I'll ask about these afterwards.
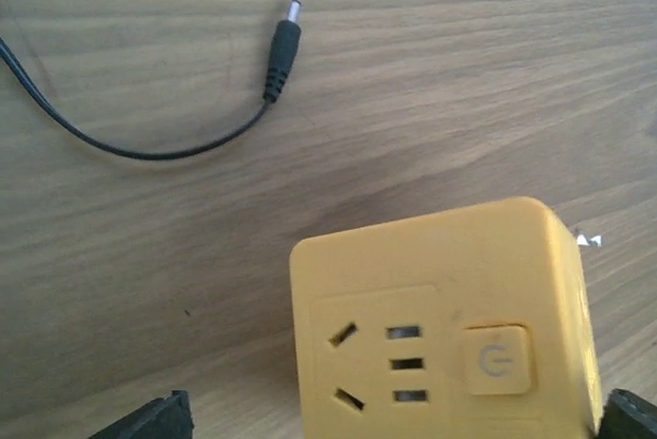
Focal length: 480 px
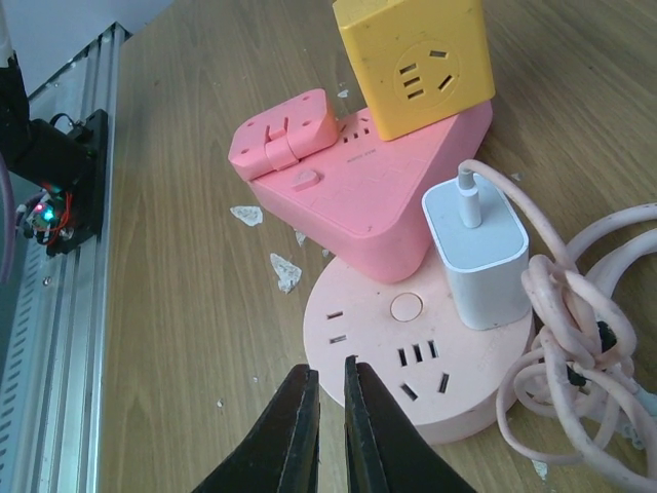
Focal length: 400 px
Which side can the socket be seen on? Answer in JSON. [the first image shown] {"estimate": "right"}
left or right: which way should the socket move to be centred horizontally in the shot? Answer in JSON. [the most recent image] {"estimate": "left"}
